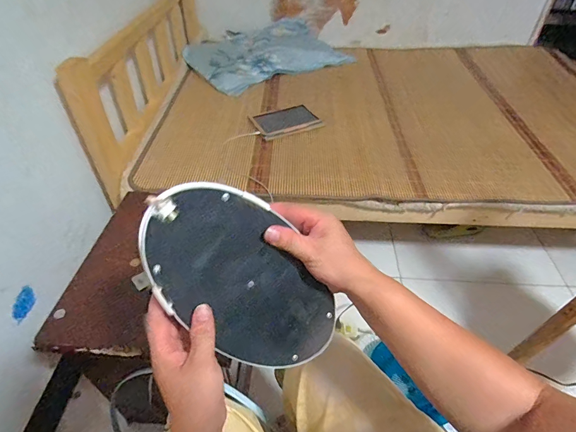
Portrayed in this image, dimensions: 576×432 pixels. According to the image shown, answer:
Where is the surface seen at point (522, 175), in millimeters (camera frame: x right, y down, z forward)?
(753, -131, 1135)

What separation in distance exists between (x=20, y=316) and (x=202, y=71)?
115.5 cm

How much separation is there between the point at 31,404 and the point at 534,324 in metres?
1.408

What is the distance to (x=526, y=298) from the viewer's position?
1.135 meters

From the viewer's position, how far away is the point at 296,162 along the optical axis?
1134 mm

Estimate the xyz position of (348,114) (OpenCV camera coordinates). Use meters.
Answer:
(0.230, -0.385, 1.336)

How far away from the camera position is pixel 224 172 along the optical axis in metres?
1.089

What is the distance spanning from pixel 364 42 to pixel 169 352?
1.845 meters

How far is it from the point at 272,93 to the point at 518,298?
1155 millimetres

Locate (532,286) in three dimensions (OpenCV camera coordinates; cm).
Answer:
(87.7, 25.3, 127.1)

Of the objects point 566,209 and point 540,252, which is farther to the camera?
point 540,252

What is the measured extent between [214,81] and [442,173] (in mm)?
958

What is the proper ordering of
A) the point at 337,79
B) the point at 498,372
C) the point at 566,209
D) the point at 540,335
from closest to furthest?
the point at 498,372, the point at 540,335, the point at 566,209, the point at 337,79

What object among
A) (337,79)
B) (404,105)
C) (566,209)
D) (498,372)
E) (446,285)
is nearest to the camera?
(498,372)

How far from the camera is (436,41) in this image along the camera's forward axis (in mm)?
1841

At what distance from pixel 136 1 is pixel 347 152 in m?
0.929

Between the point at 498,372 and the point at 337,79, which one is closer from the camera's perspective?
the point at 498,372

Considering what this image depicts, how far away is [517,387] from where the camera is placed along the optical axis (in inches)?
12.28

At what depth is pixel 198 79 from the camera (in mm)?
1485

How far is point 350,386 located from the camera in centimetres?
48.6

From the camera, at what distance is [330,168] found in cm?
111.7

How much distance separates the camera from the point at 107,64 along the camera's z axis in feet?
3.249
